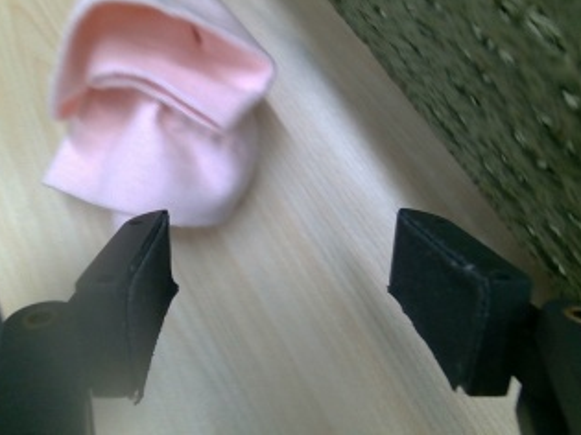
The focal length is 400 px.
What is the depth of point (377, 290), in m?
0.150
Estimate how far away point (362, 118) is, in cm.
16.1
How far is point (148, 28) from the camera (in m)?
0.149
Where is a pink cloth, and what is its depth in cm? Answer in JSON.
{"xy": [165, 74], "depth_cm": 15.2}
